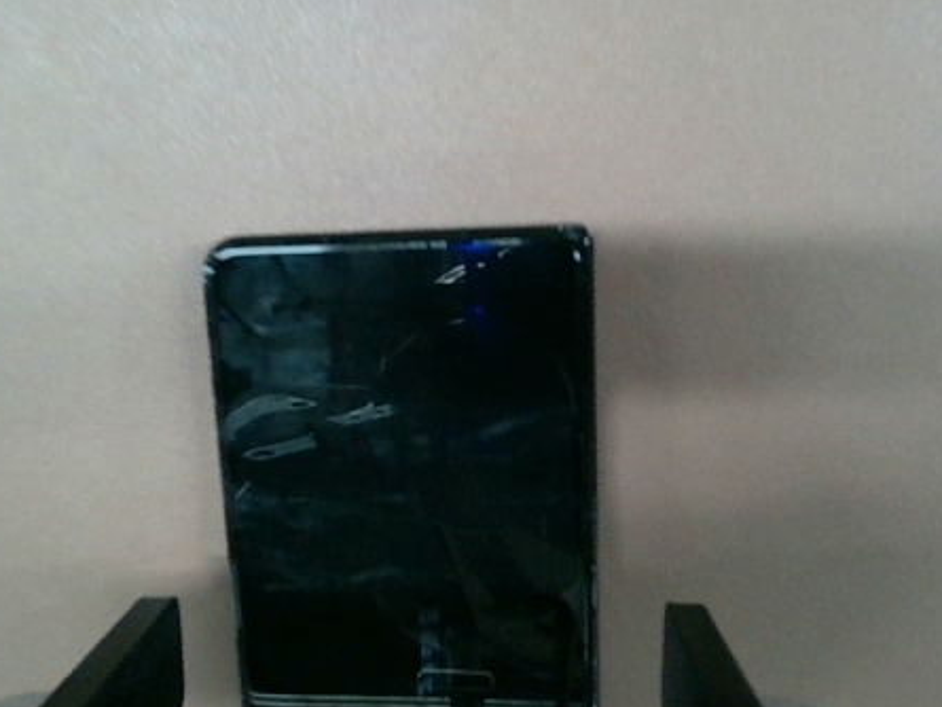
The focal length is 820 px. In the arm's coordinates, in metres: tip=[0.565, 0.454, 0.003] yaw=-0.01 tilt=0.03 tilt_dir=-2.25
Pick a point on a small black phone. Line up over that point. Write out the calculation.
Small black phone: pixel (405, 396)
Where the gripper would land: (429, 623)
Error right in the picture ≈ -0.002 m
Error up in the picture ≈ 0.049 m
Picture right, in the arm's axes = (cos(yaw), sin(yaw)) = (cos(-0.01), sin(-0.01)) = (1.000, -0.010)
Picture up, in the arm's axes = (-sin(yaw), cos(yaw)) = (0.010, 1.000)
Move = error right × picture right + error up × picture up = -0.002 × (1.000, -0.010) + 0.049 × (0.010, 1.000) = (-0.002, 0.049) m
Target = tip + move = (0.565, 0.454) + (-0.002, 0.049) = (0.563, 0.503) m
Distance to move = √((-0.002)² + 0.049²) = 0.049 m
Lined up before the move (within 0.02 m)? 0.049 ≥ 0.02, so no
